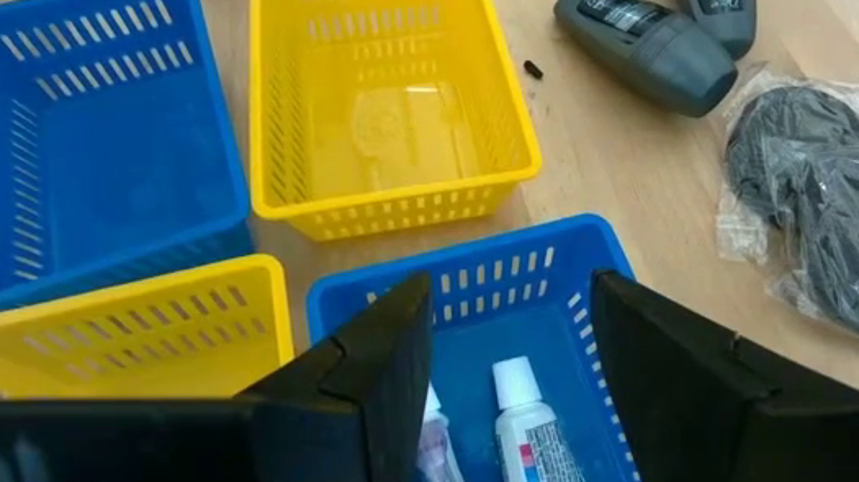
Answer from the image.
Which side edge, left or right, could the blue tray at x=90, y=196 reach only after the longer sideways trip? Format: JSON
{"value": "right"}
Does the blue tray at x=90, y=196 lie within pixel columns 0 to width / 2? Format: JSON
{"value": "yes"}
